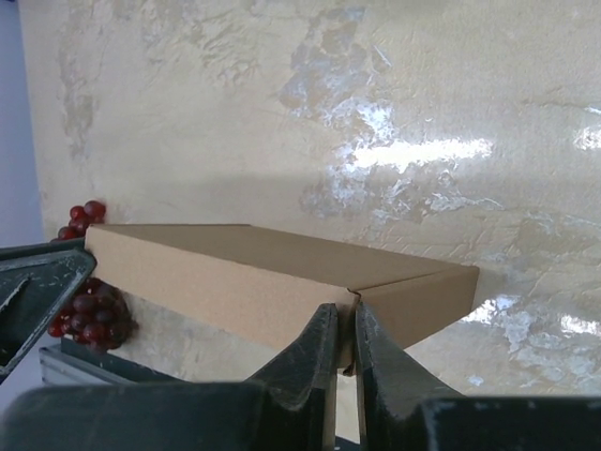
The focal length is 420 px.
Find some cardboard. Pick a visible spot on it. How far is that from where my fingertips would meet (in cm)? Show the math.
Where the fingertips would meet: at (347, 314), depth: about 14.9 cm
Cardboard: at (255, 283), depth: about 17.1 cm
Ahead = object depth - fingertip depth = 17.1 - 14.9 = 2.2 cm
Right of the fingertips: about -3.7 cm
Down from the fingertips: about -1.0 cm
Distance = sqrt(ahead^2 + right^2 + down^2) = sqrt(2.2^2 + (-3.7)^2 + (-1.0)^2) = 4.4 cm
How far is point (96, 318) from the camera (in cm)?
46.0
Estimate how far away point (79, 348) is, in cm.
59.8
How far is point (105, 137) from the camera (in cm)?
48.0
